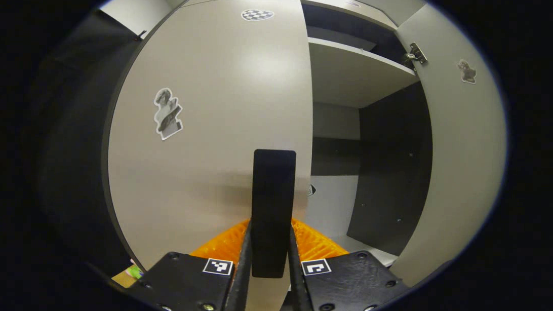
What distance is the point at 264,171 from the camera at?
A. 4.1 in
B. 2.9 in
A. 4.1 in
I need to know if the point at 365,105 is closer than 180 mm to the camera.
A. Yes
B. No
B. No
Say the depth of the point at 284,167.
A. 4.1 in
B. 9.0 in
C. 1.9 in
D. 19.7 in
A. 4.1 in
